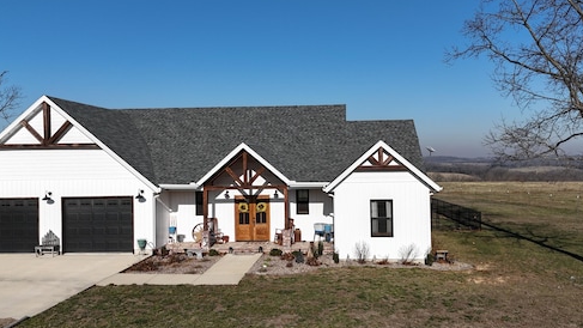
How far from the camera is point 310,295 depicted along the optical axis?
43.7ft

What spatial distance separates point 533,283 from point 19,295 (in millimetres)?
16609

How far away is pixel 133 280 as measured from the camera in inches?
604

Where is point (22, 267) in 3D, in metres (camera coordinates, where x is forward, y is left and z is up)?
(17.62, 10.71, -4.12)

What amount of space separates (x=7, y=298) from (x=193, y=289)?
5.48 metres

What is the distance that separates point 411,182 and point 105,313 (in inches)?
479

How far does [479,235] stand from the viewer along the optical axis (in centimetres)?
2475

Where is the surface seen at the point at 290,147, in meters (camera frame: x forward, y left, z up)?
(24.34, 0.06, 0.90)

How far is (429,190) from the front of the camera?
59.1ft

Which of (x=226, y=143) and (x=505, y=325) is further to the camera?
(x=226, y=143)

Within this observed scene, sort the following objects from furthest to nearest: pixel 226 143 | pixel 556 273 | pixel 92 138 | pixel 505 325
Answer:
pixel 226 143, pixel 92 138, pixel 556 273, pixel 505 325

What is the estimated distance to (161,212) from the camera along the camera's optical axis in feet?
69.8

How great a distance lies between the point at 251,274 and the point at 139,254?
6630 mm

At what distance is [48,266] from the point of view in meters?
17.8

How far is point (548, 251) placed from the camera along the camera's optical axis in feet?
64.6

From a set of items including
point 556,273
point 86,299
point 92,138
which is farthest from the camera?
point 92,138

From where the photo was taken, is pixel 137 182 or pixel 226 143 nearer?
pixel 137 182

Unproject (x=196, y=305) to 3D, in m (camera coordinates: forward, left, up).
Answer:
(12.36, 2.65, -3.98)

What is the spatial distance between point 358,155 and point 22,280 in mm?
16319

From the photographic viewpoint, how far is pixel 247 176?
21.7 meters

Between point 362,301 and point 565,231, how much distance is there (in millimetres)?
19153

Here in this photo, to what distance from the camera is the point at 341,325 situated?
35.1 ft

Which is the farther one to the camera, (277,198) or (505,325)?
(277,198)
